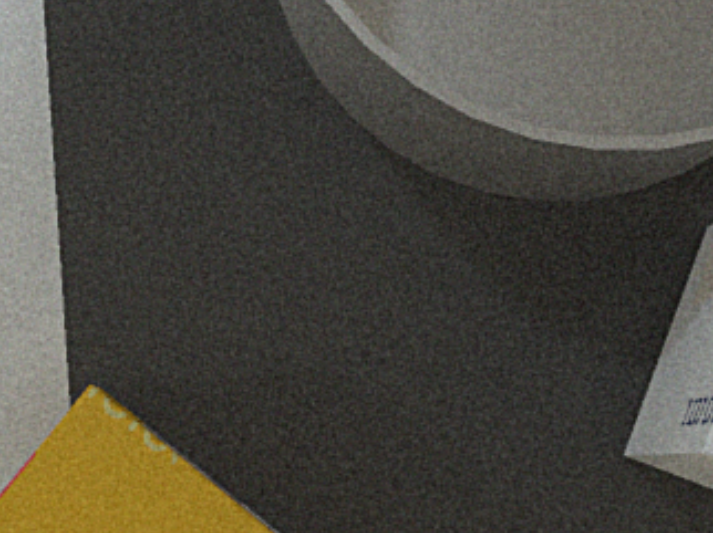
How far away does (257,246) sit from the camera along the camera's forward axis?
19.53 inches

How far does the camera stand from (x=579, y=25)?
503mm

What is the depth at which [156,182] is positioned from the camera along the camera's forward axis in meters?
0.497

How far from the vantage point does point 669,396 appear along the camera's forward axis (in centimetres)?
46.4
